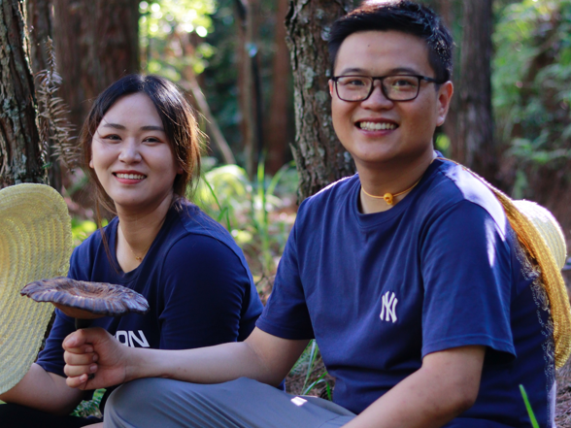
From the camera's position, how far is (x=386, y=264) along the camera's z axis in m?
1.82

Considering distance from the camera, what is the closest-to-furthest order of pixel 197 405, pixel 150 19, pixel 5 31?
pixel 197 405, pixel 5 31, pixel 150 19

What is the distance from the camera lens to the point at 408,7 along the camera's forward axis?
6.15ft

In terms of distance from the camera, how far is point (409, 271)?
175cm

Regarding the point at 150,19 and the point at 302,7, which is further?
the point at 150,19

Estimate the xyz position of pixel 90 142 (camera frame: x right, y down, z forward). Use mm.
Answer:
(-658, -243, 2384)

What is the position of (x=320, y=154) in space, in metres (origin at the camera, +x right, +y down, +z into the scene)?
(0.15, -0.26, 3.16)

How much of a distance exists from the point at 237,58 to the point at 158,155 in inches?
445

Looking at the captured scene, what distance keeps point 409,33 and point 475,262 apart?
0.60 meters

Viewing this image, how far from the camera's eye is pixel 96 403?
2627 millimetres

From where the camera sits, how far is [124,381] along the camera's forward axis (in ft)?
6.47

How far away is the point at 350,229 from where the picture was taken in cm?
194

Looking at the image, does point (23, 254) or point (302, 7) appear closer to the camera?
point (23, 254)

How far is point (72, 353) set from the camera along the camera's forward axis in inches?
75.4

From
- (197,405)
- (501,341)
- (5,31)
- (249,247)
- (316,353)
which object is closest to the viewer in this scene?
(501,341)

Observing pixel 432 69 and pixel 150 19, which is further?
pixel 150 19

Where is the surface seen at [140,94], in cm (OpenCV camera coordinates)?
(-47, -39, 228)

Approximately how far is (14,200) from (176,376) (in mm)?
689

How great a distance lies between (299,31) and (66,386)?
1749mm

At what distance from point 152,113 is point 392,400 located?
117cm

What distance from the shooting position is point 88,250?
244 centimetres

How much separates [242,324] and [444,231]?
90 cm

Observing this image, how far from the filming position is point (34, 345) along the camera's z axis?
86.9 inches
